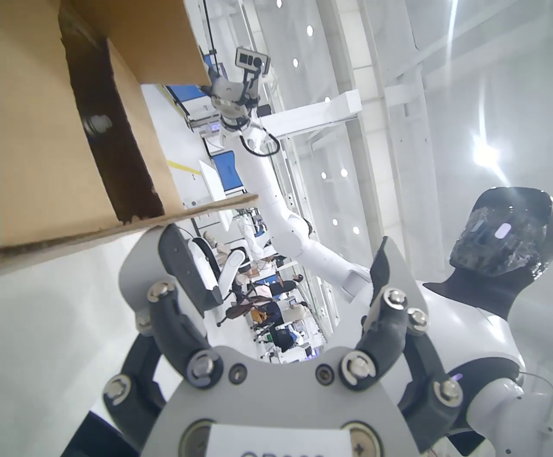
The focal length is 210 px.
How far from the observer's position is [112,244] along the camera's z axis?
1.255 ft

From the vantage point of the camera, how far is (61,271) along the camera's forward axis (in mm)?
266

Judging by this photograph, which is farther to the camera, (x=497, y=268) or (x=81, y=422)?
(x=497, y=268)

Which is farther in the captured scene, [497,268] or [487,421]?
[497,268]

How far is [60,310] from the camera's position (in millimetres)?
246

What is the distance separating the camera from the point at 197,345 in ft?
0.22

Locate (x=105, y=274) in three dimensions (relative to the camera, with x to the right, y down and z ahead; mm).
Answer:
(-305, 80, 343)

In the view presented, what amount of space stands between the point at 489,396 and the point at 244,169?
0.60 metres

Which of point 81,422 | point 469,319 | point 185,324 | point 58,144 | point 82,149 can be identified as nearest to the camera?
point 185,324

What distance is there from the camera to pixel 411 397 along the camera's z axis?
0.209 feet

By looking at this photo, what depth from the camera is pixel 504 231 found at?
378mm

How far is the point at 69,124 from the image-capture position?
14.3 centimetres

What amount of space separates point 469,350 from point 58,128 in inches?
20.83

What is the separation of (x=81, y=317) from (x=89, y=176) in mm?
246

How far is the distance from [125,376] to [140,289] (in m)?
0.03

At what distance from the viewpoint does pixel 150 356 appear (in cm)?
7.4

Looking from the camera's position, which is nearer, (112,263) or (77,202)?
(77,202)

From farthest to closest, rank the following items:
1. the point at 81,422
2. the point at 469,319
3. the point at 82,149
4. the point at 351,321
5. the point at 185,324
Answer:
1. the point at 351,321
2. the point at 469,319
3. the point at 81,422
4. the point at 82,149
5. the point at 185,324

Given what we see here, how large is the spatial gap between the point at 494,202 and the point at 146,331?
63.2cm

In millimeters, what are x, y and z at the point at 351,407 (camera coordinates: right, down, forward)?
(18, 47, 52)

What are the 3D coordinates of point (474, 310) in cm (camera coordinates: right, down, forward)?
(35.4, 15.2, 35.8)

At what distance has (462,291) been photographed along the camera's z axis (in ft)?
1.33

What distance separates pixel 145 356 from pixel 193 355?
24 mm
